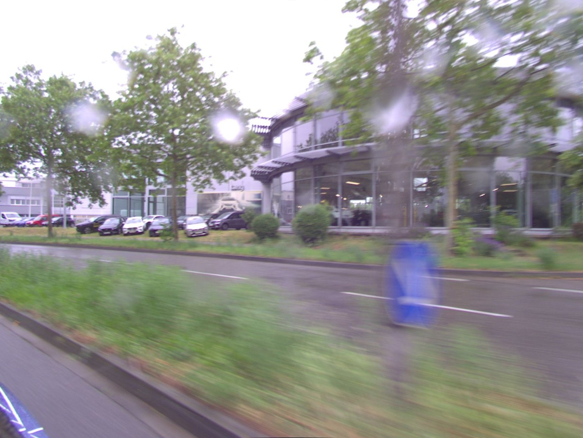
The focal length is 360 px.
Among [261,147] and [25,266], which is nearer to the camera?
[25,266]

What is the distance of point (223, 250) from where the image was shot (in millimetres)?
16660

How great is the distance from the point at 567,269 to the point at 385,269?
15.6 ft

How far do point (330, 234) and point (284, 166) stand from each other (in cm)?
795

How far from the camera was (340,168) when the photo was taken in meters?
24.2

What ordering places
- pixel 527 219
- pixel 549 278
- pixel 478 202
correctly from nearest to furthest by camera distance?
1. pixel 549 278
2. pixel 527 219
3. pixel 478 202

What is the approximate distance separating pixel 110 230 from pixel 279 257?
2676cm

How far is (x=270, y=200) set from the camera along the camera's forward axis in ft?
112

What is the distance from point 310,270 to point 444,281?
3.89 m

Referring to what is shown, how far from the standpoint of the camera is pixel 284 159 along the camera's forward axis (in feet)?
84.2

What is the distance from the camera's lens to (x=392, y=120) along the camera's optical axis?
98.0 inches

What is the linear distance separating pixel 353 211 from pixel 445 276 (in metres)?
16.9

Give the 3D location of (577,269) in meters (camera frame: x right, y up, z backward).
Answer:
(7.44, -1.28, -9.41)

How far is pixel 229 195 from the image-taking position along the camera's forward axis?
40448 mm

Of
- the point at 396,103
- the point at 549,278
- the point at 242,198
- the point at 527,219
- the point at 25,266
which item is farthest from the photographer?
the point at 242,198

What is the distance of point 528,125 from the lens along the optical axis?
1242 cm

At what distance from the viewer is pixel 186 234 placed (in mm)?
28495

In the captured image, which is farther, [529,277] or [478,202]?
[478,202]

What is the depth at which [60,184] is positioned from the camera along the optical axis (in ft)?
110

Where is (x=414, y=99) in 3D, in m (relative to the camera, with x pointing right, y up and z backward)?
(0.81, 0.76, -2.38)

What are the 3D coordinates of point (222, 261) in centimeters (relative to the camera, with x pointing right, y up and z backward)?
(-270, -164, -1436)

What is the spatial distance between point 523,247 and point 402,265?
9.78 meters
